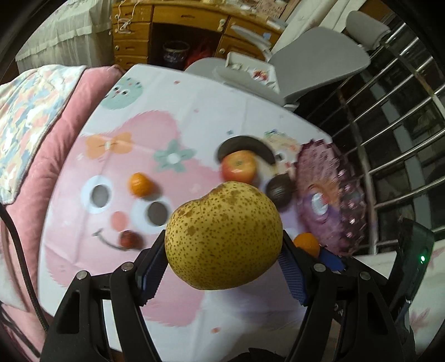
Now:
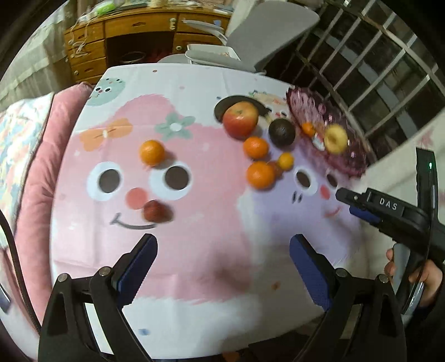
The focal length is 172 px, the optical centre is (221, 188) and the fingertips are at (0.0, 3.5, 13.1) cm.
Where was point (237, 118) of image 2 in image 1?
[234, 171]
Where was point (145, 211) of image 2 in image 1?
[122, 236]
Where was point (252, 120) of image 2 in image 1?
[249, 176]
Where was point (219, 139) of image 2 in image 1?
[211, 183]
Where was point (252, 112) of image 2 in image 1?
[251, 167]
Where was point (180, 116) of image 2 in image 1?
[182, 147]
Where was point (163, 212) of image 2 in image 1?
[136, 242]
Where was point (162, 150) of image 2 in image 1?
[148, 187]
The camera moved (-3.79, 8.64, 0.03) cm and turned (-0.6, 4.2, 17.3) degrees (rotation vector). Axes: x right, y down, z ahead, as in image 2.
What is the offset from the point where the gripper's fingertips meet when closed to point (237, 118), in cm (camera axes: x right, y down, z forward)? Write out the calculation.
Match in image 1: (234, 171)
Lens distortion: too large to triangulate
Depth ~ 27.4 cm
Right of the camera ~ 2.8 cm
Down from the camera ~ -12.0 cm
Offset = (right, down, depth) - fingertips = (2.8, -12.0, 27.4) - (0.0, 3.5, 13.1) = (2.8, -15.5, 14.3) cm
Between the fingers? no
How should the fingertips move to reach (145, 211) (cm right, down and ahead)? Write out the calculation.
Match in image 1: (122, 236)
Lens distortion: too large to triangulate
Depth ~ 20.6 cm
Right of the camera ~ -9.9 cm
Down from the camera ~ 2.9 cm
Offset = (right, down, depth) - fingertips = (-9.9, 2.9, 20.6) - (0.0, 3.5, 13.1) = (-9.9, -0.6, 7.5) cm
Between the fingers? no
